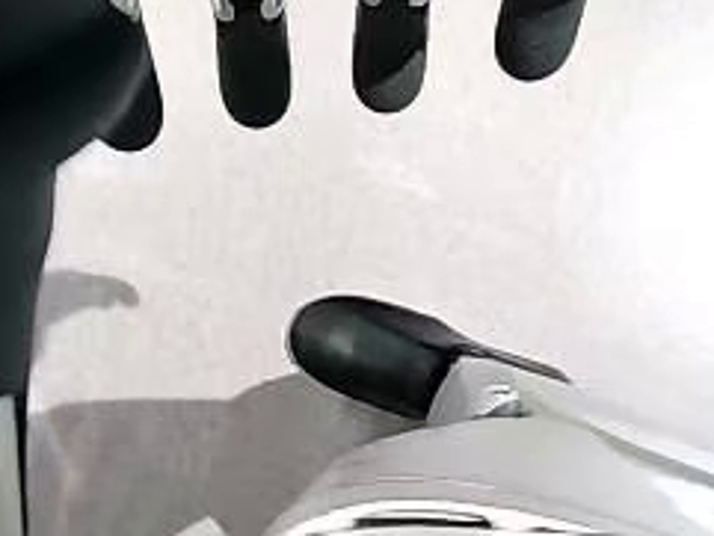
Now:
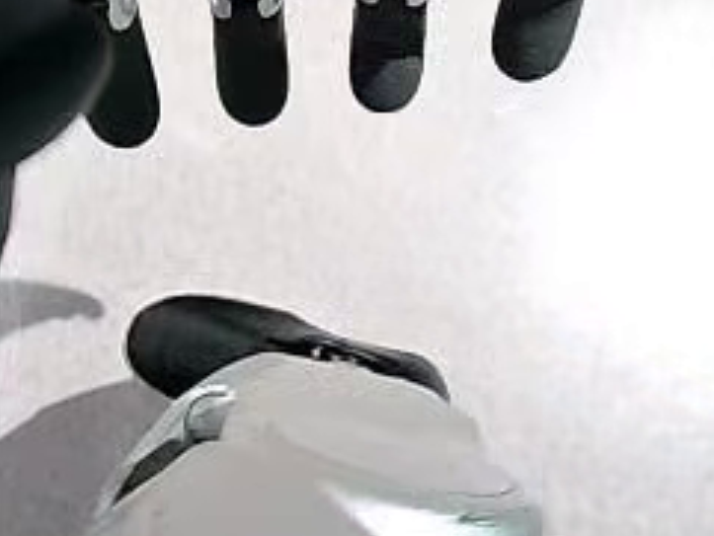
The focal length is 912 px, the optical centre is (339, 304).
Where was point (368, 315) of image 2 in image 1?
[540, 317]
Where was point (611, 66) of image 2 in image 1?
out of view
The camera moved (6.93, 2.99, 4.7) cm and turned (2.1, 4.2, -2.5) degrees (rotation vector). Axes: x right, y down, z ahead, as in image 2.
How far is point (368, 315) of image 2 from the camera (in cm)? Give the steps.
In image 1: (540, 317)
Lens distortion: small
With the camera's turn undone = (540, 317) rotated by (-2.1, -4.2, 2.5) degrees = (470, 357)
Shift in x = 470 − 368 = 102 px
Pixels from centre = 470 − 339 = 131 px
Depth = (focal length × move right − pixels from centre × move ahead) ÷ shift = (912 × 6.93 − 131 × 4.7) ÷ 102 = (6320.16 − 615.7) ÷ 102 = 5704.46 ÷ 102 = 55.9 cm
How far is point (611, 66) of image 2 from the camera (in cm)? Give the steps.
In image 1: out of view, so can't triangulate
Depth ≈ 57.7 cm
